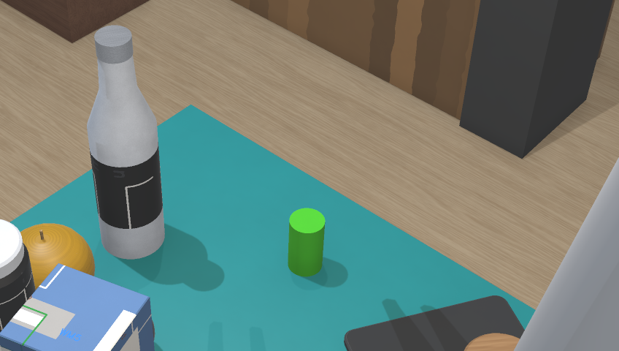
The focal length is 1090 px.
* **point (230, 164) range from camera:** 111.9 cm.
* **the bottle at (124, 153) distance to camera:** 92.8 cm.
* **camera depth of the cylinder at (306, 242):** 97.8 cm.
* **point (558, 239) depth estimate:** 209.4 cm.
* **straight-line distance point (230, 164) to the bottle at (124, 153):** 20.6 cm.
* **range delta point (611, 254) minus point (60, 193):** -74.8 cm.
